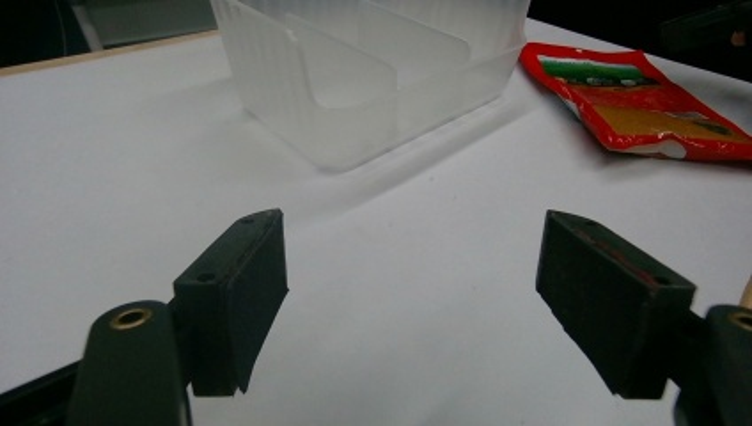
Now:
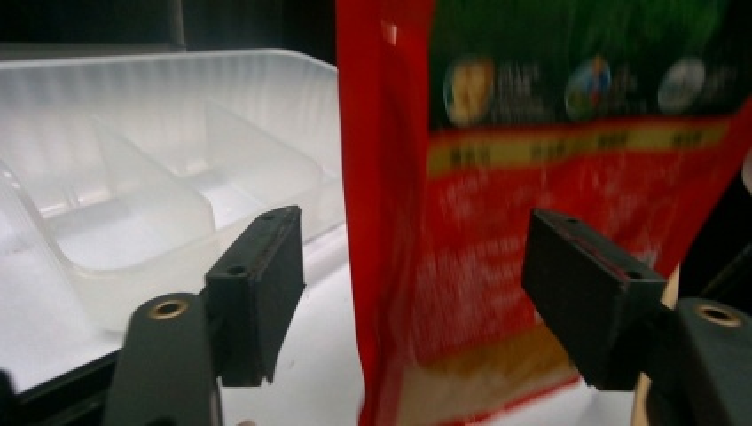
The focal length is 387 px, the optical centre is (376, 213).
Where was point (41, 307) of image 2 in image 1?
[273, 152]
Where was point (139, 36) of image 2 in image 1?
out of view
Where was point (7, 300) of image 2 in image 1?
[252, 147]
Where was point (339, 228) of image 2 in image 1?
[475, 110]
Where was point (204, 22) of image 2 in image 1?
out of view
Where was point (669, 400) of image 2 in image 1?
on the gripper
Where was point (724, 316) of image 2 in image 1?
on the gripper
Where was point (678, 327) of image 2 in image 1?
on the gripper
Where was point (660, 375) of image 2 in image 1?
on the gripper
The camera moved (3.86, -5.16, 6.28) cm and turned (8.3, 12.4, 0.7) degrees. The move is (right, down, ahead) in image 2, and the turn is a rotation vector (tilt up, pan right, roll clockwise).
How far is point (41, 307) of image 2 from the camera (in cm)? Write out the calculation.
In image 1: (273, 152)
Lens distortion: small
Corrected for the turn = (273, 152) rotated by (-8.3, -12.4, -0.7) degrees = (178, 208)
Disparity in x = 178 - 41 = 137 px
Pixels from centre = 178 - 376 = -198 px
Depth = (focal length * move right - pixels from centre * move ahead) / disparity = (387 * 3.86 - (-198) * 6.28) / 137 = (1493.82 - (-1243.44)) / 137 = 2737.26 / 137 = 20.0 cm
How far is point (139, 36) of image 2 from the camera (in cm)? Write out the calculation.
In image 1: out of view, so can't triangulate
Depth: about 150.9 cm
